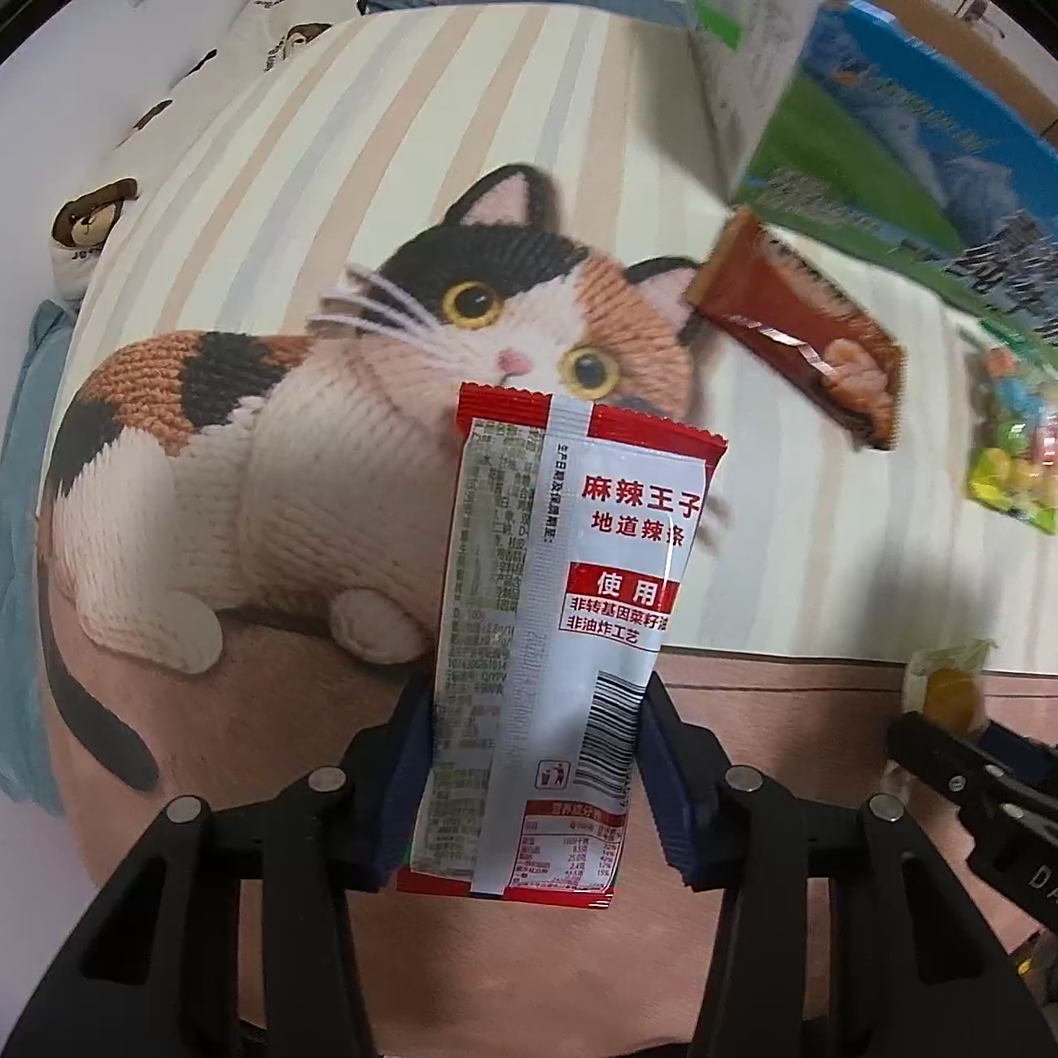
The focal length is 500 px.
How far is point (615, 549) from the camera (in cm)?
10.3
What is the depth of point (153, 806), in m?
0.132
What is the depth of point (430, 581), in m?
0.131
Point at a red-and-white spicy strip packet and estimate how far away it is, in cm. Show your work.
Pixel: (558, 618)
Edges: (440, 638), (652, 666)
Size in pixels = √((652 − 440)² + (666 − 638)²) = 214 px
True size ≈ 4.6 cm
Distance from the camera = focal length × true size / size in pixels = 500 × 4.6 / 214 = 10.7 cm
